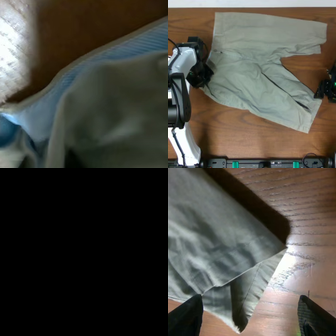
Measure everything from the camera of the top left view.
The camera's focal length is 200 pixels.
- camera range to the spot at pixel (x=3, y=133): 8.9 cm
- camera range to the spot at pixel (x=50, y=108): 8.0 cm
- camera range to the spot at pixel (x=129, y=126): 8.6 cm
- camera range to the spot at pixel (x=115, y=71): 7.6 cm
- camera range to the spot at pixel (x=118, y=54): 7.2 cm
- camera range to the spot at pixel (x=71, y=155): 8.3 cm
